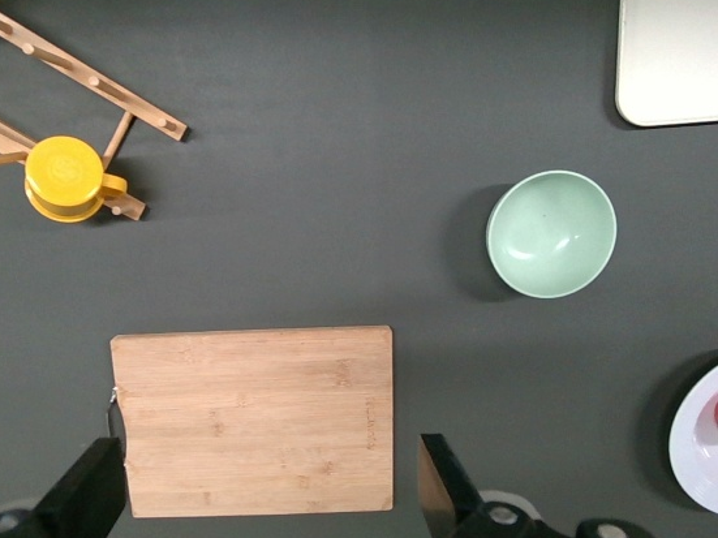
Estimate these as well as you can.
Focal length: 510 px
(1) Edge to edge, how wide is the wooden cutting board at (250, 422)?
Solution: approximately 32.3 centimeters
